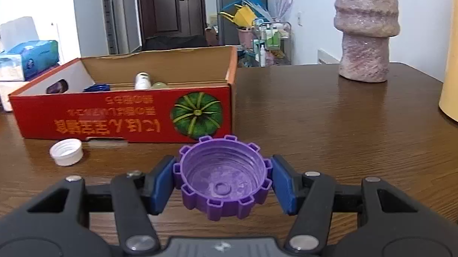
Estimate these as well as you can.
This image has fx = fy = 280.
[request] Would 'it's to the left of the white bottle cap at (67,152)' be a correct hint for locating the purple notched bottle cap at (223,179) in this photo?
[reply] no
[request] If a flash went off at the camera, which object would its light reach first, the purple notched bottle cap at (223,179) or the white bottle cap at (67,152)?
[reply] the purple notched bottle cap
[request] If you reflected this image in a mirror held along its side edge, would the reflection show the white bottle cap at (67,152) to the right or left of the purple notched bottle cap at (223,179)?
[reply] right
